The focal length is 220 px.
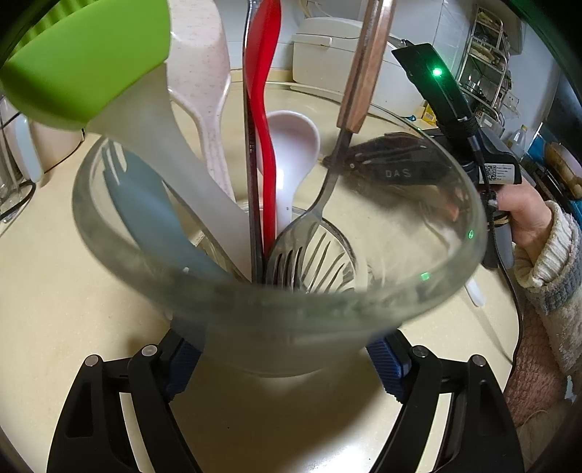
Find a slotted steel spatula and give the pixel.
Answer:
(313, 251)

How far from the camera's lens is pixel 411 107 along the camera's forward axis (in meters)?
0.362

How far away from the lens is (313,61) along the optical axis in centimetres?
36.8

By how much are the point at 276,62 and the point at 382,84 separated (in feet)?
1.058

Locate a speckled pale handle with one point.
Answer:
[204, 95]

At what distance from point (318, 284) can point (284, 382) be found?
0.064 m

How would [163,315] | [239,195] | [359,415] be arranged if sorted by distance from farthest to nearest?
[239,195] > [163,315] > [359,415]

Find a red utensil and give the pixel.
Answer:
[264, 120]

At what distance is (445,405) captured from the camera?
9.0 centimetres

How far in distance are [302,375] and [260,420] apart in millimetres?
34

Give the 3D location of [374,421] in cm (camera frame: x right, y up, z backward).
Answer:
(4.9, -9.7, -8.8)

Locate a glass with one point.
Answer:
(276, 298)

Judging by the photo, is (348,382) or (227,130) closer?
(348,382)

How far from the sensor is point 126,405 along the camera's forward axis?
0.248ft

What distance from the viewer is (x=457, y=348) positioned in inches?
4.58

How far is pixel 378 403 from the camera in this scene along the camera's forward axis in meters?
0.095

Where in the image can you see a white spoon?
[291,160]

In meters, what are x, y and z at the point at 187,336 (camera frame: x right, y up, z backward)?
(-0.039, -0.036, -0.079)

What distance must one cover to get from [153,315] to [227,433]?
0.264 feet

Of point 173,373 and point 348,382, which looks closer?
point 173,373

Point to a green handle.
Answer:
(153, 138)

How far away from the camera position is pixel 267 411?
91mm

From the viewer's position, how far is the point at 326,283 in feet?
0.464
